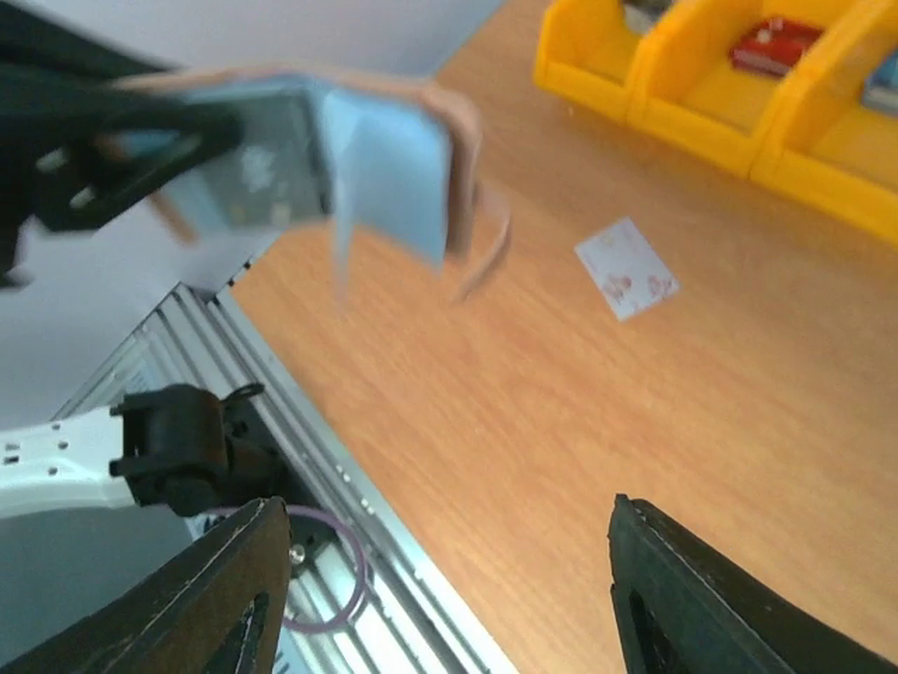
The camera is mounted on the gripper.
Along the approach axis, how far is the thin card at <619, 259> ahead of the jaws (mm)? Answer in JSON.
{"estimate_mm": 379}

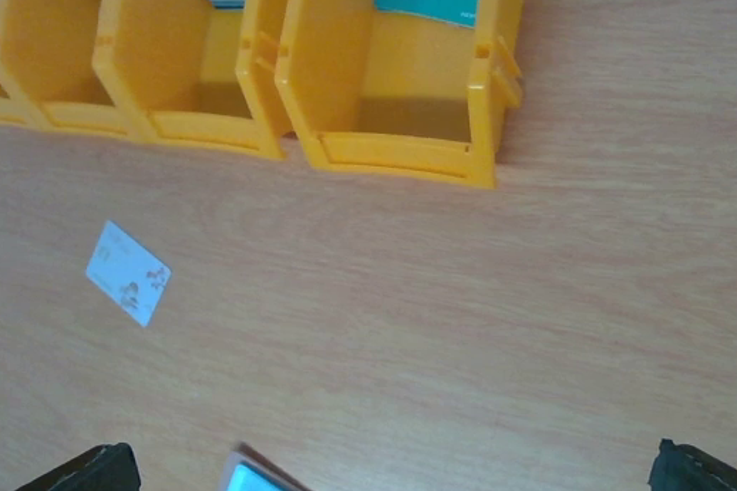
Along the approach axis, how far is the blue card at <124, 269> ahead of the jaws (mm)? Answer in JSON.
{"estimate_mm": 343}

